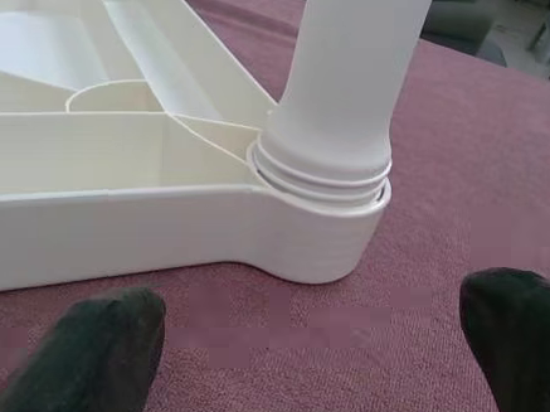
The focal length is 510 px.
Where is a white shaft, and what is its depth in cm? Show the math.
Position in the image: (321, 150)
Opposite edges: (293, 60), (399, 88)
Size in pixels = √((399 − 293)² + (88 − 60)²) = 110 px
Physical size ≈ 3.6 cm
Distance = focal length × physical size ÷ size in pixels = 510 × 3.6 ÷ 110 = 16.7 cm
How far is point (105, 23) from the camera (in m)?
0.291
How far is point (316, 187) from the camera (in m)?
0.173
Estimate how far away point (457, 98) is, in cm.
42.7
